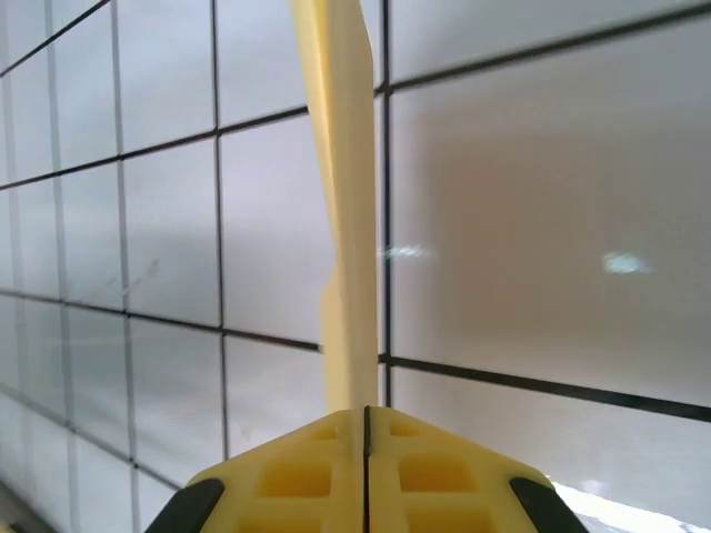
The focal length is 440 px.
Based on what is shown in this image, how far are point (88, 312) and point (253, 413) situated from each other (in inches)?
7.14

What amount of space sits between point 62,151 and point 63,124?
20mm

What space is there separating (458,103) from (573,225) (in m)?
0.054

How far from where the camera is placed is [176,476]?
0.259 m

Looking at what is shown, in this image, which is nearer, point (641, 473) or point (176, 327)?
point (641, 473)

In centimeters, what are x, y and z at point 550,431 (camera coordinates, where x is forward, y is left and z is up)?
(13.3, -5.9, -4.9)

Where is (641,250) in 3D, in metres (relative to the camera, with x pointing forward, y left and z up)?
(0.116, -0.077, 0.006)

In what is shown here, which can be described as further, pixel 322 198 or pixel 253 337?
pixel 253 337

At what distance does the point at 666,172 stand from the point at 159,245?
0.242 m

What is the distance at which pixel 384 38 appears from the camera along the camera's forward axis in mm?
159

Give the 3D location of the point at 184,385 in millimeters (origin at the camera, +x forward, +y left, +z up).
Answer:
(248, 97, -65)

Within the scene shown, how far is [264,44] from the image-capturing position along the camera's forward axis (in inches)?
7.66

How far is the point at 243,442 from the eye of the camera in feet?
0.722

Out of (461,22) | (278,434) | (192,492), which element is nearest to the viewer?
(192,492)

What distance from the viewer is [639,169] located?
0.116 m

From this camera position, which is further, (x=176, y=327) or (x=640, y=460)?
(x=176, y=327)

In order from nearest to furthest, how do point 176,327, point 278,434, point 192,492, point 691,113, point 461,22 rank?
point 192,492 → point 691,113 → point 461,22 → point 278,434 → point 176,327

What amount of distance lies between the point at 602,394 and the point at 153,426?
0.253 metres

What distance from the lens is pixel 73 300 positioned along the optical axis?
1.085 ft

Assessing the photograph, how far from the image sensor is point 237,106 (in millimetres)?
208

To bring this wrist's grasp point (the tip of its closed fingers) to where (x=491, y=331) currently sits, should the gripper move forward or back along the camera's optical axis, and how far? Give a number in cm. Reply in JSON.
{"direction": "forward", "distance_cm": 4.9}

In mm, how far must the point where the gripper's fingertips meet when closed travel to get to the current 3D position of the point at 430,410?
70

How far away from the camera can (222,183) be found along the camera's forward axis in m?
0.218

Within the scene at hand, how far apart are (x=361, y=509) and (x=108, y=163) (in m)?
0.302

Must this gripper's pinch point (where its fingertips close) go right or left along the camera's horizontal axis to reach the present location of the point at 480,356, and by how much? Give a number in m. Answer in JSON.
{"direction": "right", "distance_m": 0.039}

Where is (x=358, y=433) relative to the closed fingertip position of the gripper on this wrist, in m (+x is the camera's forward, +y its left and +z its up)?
(-0.016, 0.002, 0.006)

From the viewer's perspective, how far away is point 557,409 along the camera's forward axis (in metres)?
0.131
